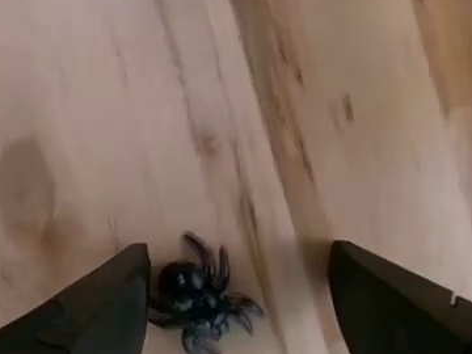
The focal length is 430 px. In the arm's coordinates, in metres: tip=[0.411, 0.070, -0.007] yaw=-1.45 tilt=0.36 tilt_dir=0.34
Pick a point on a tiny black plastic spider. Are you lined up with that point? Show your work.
Tiny black plastic spider: at (198, 298)
Spot straight below the gripper: (247, 258)
Gap right in the picture ≈ -0.011 m
Gap up in the picture ≈ -0.010 m
Picture right, in the arm's axes = (cos(yaw), sin(yaw)) = (cos(-1.45), sin(-1.45)) = (0.121, -0.993)
Picture up, in the arm's axes = (-sin(yaw), cos(yaw)) = (0.993, 0.121)
Move = gap right * picture right + gap up * picture up = -0.011 * (0.121, -0.993) + (-0.010) * (0.993, 0.121) = (-0.011, 0.010) m
Goal = tip + move = (0.411, 0.070) + (-0.011, 0.010) = (0.400, 0.080) m
Distance to move = sqrt((-0.011)^2 + 0.010^2) = 0.015 m
Lined up (within 0.02 m)? 0.015 < 0.02, so yes
